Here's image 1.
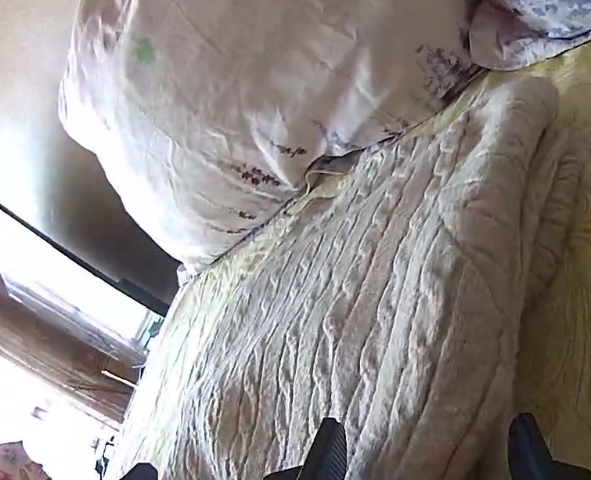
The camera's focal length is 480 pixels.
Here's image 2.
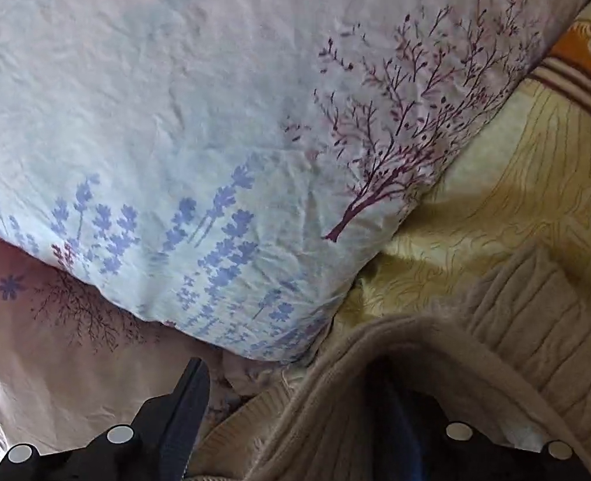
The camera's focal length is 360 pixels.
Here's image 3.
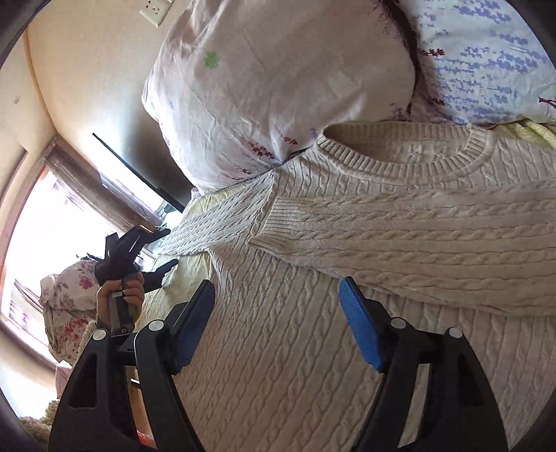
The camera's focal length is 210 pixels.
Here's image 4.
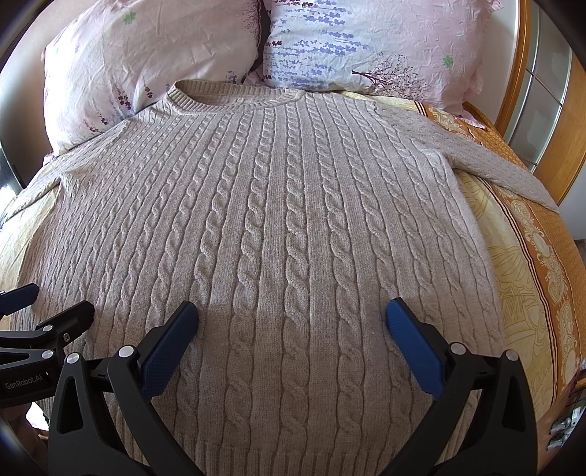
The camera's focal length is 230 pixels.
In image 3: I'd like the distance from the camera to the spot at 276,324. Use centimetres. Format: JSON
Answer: {"value_cm": 18.6}
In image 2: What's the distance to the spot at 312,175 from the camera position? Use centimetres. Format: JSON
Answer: {"value_cm": 13.7}
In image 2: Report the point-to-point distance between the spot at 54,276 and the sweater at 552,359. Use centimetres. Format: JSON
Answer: {"value_cm": 31.5}
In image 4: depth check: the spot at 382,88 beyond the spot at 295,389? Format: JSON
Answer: {"value": true}
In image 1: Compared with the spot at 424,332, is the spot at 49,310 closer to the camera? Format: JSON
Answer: {"value": false}
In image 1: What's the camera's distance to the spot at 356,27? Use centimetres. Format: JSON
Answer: {"value_cm": 30.5}
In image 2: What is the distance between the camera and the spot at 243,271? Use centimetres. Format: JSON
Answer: {"value_cm": 17.5}
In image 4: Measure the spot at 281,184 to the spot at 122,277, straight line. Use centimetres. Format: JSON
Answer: {"value_cm": 11.8}
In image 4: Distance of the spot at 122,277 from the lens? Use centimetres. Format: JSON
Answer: {"value_cm": 10.2}
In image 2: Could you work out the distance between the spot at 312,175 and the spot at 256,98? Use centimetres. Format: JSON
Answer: {"value_cm": 3.8}
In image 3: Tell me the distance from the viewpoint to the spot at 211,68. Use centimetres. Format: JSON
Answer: {"value_cm": 20.1}
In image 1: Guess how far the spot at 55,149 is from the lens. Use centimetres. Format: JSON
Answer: {"value_cm": 91.8}
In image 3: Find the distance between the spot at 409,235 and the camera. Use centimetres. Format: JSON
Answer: {"value_cm": 15.4}
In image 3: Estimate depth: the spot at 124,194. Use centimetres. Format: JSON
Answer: {"value_cm": 205.9}
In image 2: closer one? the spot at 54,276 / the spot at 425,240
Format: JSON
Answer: {"value": "spot at 425,240"}
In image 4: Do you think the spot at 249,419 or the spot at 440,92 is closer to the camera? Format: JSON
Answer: {"value": "spot at 249,419"}
